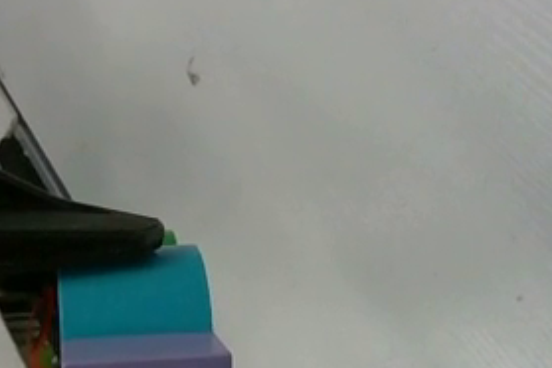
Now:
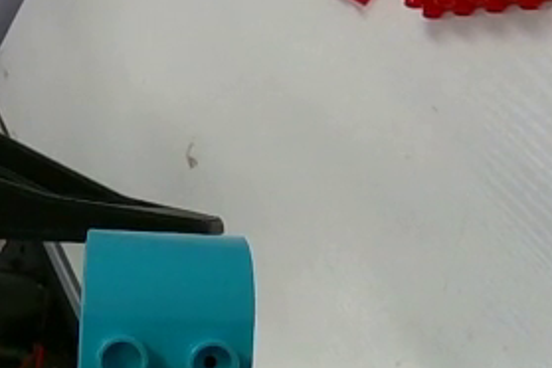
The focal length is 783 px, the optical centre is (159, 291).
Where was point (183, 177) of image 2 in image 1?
[182, 97]
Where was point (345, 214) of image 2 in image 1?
[367, 119]
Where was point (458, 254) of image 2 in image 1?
[495, 151]
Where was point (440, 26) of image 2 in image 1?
out of view
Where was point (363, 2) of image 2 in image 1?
out of view
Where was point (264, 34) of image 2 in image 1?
out of view
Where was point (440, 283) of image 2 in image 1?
[477, 185]
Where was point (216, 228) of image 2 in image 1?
moved
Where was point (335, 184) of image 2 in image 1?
[353, 88]
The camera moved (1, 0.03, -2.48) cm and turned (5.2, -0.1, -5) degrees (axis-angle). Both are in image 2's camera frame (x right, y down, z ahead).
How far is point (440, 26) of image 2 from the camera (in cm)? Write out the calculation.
In image 1: out of view, so can't triangulate
Depth by eye ≈ 37.9 cm
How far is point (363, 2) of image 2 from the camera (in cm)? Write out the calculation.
In image 1: out of view, so can't triangulate
Depth by eye ≈ 41.1 cm
